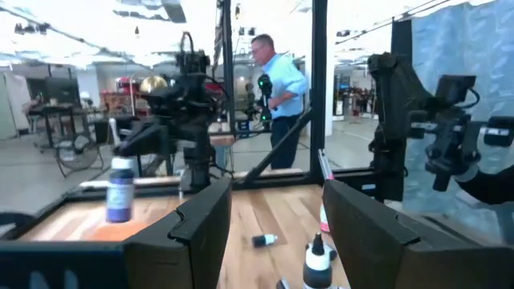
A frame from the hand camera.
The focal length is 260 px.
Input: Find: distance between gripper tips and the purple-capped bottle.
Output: approximately 331 millimeters
